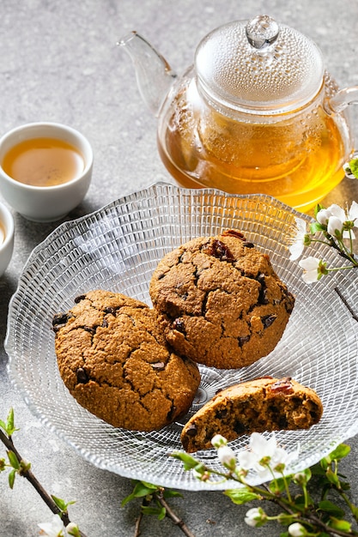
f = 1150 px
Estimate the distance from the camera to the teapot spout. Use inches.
30.6
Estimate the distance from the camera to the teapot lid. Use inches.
27.8
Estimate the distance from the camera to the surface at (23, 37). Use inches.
36.1
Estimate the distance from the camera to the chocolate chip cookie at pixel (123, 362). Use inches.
24.8
